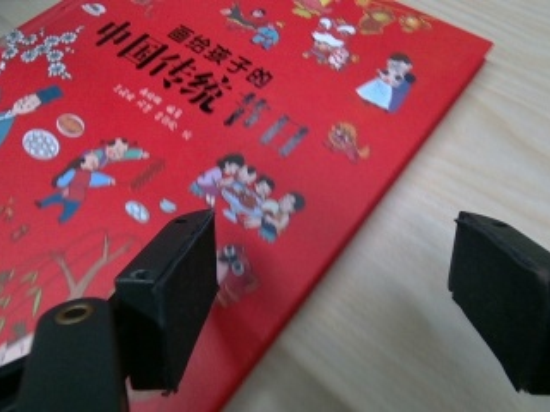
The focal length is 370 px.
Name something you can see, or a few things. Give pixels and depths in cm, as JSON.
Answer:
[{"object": "red book", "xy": [146, 110], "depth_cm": 14.4}]

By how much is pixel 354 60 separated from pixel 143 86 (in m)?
0.085

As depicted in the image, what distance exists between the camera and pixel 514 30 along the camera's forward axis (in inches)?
6.59

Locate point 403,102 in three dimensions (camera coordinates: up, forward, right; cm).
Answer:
(3.9, 13.8, 4.8)

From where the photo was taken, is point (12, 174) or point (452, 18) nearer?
point (12, 174)

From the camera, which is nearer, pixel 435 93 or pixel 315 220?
pixel 315 220

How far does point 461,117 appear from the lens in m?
0.146

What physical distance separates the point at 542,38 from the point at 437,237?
4.65 inches

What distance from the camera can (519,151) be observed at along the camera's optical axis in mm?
137

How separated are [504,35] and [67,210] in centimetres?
19.6

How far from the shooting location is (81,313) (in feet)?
0.205

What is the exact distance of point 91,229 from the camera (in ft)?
0.402

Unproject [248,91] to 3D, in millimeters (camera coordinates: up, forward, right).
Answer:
(44, 145, -10)

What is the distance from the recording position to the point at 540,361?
2.41 inches

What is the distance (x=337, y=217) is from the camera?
0.119 meters

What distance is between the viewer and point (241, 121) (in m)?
0.138

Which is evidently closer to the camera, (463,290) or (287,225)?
(463,290)

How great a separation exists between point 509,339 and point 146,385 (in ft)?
0.225
